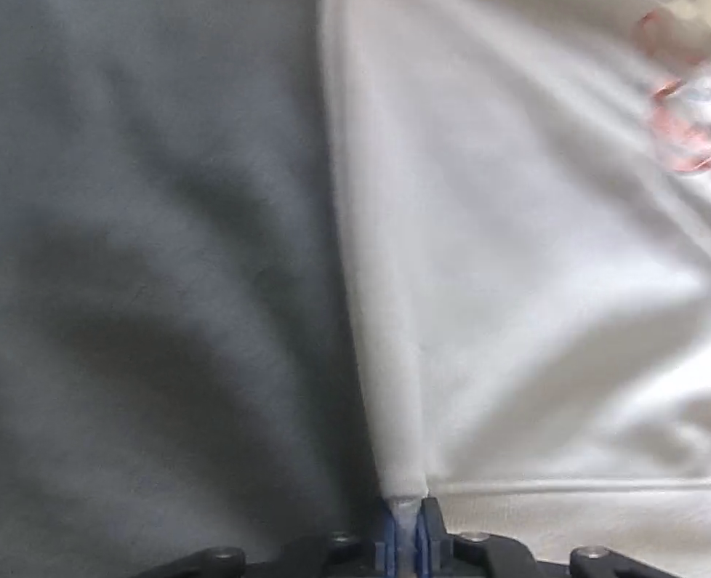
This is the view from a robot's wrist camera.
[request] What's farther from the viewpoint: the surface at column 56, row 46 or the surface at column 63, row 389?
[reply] surface at column 56, row 46
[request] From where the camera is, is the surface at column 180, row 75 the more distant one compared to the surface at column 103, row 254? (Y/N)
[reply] Y
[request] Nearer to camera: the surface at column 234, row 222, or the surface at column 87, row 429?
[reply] surface at column 87, row 429
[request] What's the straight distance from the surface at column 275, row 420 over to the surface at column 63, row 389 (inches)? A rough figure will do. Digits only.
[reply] 3
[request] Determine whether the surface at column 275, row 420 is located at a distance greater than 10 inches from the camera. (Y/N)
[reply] N
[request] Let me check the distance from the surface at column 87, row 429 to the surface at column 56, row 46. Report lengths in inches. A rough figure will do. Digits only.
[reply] 7
